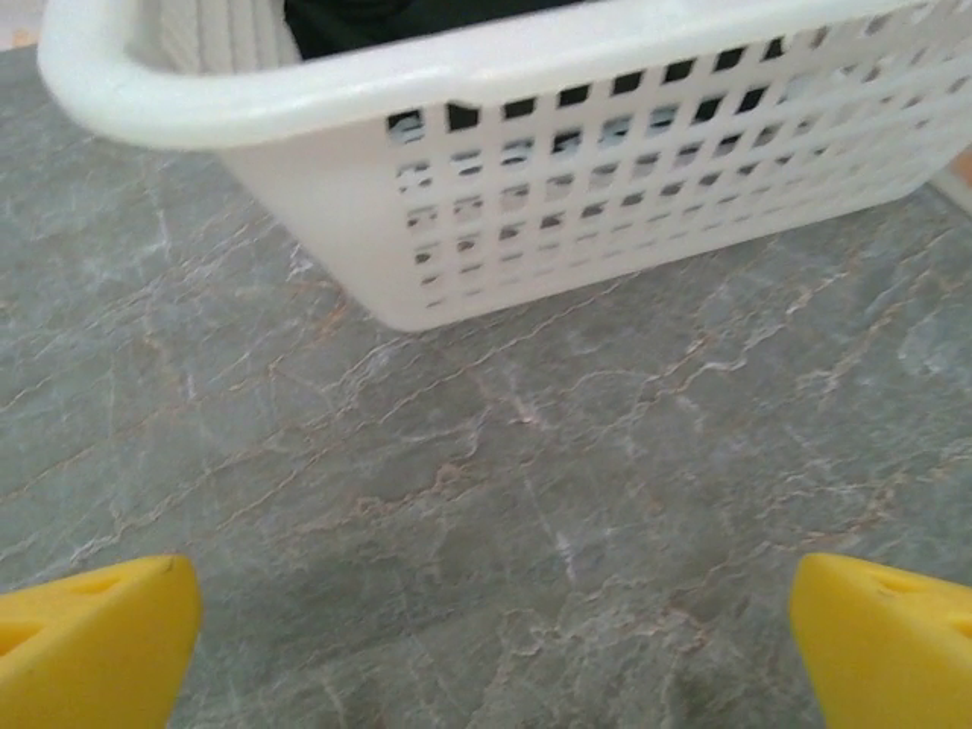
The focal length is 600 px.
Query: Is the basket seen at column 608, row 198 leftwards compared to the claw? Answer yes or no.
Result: no
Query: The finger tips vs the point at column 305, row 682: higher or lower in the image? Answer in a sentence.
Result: In the image, the finger tips appear higher than the point at column 305, row 682.
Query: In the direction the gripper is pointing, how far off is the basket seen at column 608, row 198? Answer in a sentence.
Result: Counting only the direction the gripper points, the basket seen at column 608, row 198 is ahead of the jaw tips by 8 centimetres.
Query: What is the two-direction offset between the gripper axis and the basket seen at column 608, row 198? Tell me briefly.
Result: Shift 3 centimetres to the right and 5 centimetres up.
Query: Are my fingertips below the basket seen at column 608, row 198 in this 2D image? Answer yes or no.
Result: Yes.
